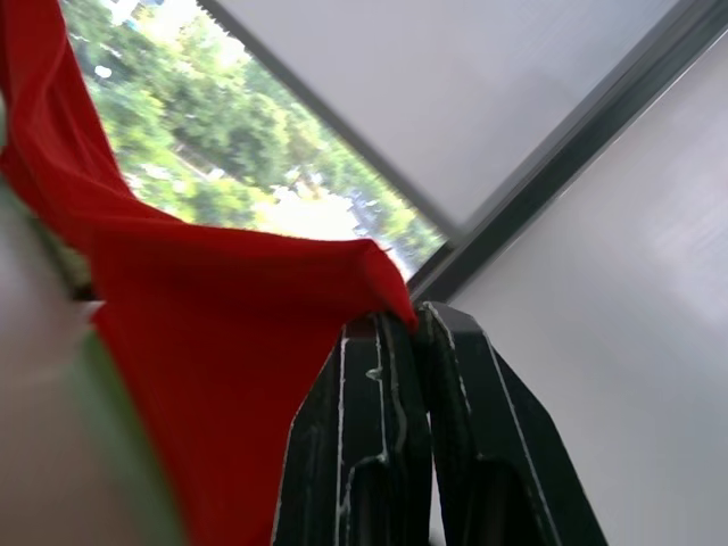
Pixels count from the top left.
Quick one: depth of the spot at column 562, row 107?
Roughly 681 mm.

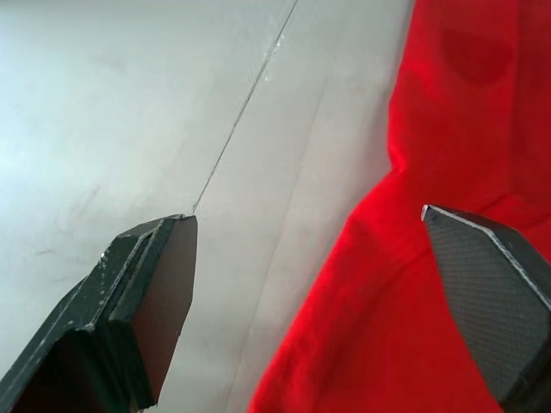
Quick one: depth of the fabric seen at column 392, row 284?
Roughly 127 mm.

